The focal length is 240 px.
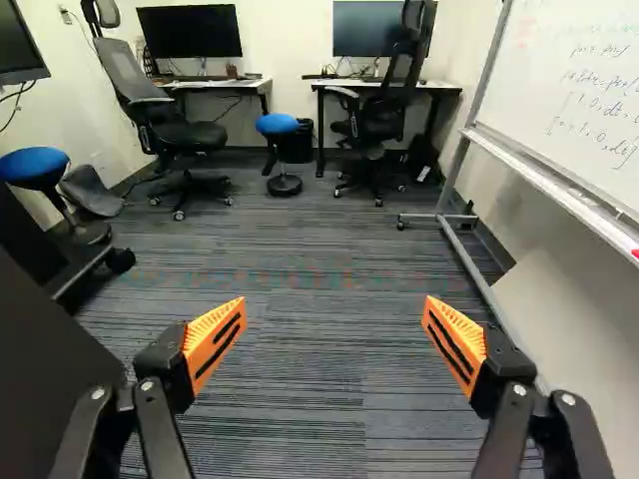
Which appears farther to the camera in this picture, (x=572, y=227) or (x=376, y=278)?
(x=376, y=278)

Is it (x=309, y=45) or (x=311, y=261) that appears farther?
(x=309, y=45)

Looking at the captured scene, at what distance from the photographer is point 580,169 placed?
2.303 feet

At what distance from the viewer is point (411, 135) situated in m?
2.56

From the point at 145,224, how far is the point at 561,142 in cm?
233.0

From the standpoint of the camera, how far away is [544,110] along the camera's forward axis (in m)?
0.82

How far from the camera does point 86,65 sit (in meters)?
1.71

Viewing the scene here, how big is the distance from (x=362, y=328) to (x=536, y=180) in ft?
2.86

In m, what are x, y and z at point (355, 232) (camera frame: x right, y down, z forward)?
(0.202, -0.134, 1.687)

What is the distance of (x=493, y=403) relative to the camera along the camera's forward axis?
10.5 cm

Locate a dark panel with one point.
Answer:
[45,369]

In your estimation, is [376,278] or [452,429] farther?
[376,278]

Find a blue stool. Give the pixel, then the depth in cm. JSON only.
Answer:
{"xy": [278, 125], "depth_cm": 170.1}

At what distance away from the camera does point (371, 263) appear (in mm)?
1444

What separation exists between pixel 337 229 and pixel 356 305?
67.3 cm

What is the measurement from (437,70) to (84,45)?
2.91 m

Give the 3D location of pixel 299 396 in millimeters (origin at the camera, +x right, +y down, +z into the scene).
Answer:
(-107, 552, 896)

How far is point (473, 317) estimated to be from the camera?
1.16 meters

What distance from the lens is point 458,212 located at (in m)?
1.88
